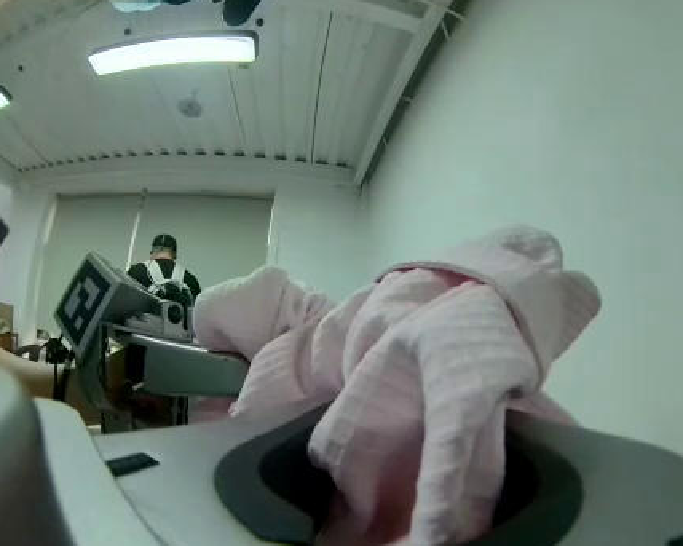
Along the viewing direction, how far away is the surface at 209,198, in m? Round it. 3.1 metres
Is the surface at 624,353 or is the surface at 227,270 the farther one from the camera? the surface at 227,270
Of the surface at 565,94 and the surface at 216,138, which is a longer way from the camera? the surface at 216,138
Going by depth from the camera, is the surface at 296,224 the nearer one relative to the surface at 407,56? no
